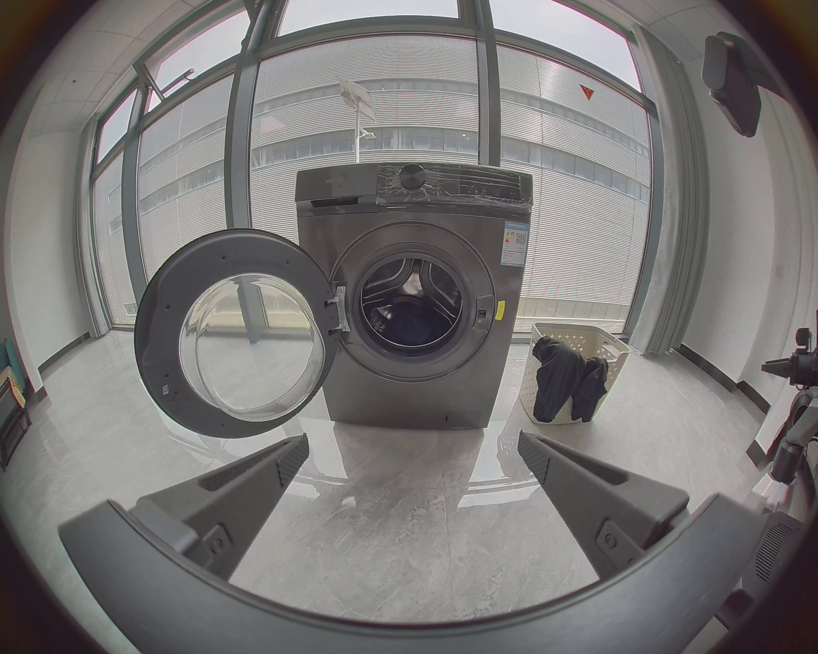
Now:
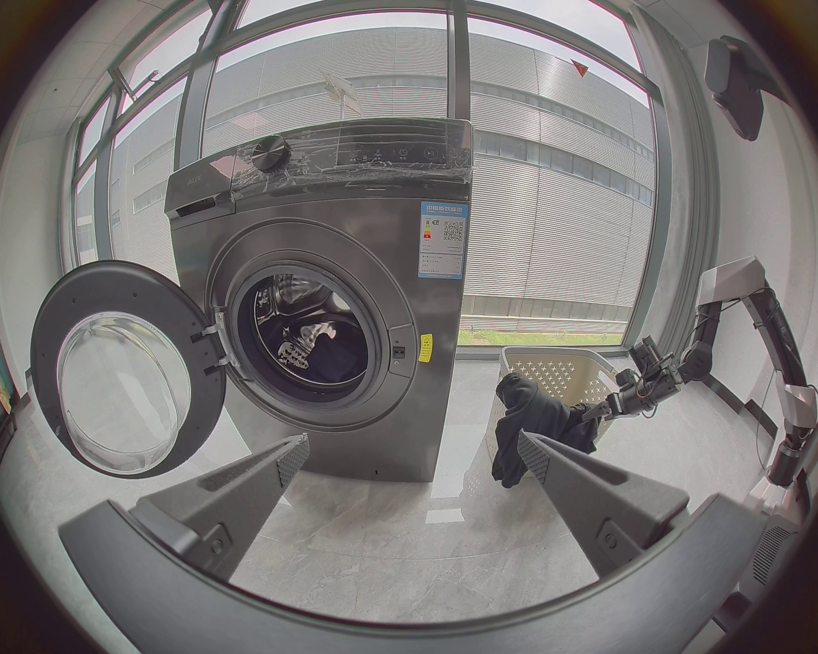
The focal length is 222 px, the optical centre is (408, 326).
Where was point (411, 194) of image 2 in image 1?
[500, 216]
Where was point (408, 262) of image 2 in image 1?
[495, 255]
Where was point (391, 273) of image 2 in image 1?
[484, 262]
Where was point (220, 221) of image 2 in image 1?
[359, 216]
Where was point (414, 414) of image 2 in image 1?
[485, 361]
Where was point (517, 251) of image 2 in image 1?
[533, 251]
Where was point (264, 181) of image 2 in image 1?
[406, 194]
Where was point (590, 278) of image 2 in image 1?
[594, 274]
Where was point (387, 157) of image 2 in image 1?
[489, 193]
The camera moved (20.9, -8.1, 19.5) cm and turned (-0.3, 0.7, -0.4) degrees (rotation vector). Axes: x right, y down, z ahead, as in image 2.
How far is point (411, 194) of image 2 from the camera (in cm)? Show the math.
Match in image 1: (500, 216)
Lens distortion: too large to triangulate
Estimated depth: about 27.9 cm
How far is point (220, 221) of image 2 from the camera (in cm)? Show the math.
Match in image 1: (359, 216)
Lens distortion: too large to triangulate
Estimated depth: about 29.1 cm
